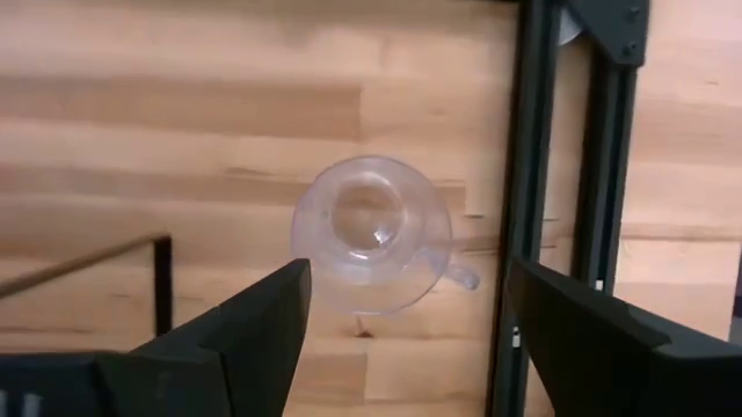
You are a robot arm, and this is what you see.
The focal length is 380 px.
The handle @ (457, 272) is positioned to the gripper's right.
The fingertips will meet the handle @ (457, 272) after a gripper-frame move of 4.4 cm right, 8.0 cm down and 13.7 cm forward.
